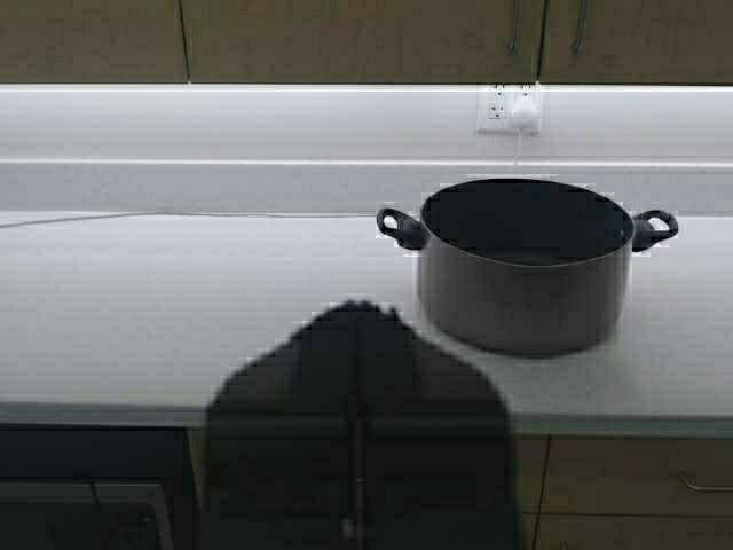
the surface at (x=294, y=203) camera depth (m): 1.279
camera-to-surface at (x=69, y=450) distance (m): 0.915
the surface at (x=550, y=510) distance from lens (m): 0.907
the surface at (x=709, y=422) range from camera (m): 0.802
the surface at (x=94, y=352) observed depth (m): 0.918
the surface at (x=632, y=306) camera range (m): 0.999
